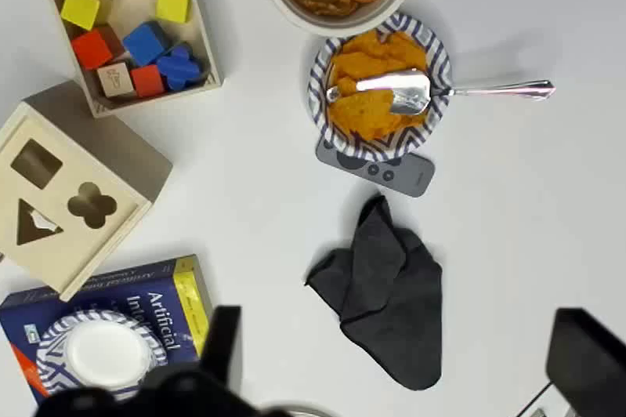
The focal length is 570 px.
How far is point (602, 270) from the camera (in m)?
0.740
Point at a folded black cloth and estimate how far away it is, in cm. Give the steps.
Pixel: (393, 306)
Opposite edges: (347, 338), (437, 262)
Span in the image = √((437 − 347)² + (338 − 262)²) = 118 px
Real span ≈ 14.6 cm
Depth = focal length × real span / span in the image = 570 × 14.6 / 118 = 70.5 cm
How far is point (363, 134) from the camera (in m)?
0.630
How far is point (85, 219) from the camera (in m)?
0.548
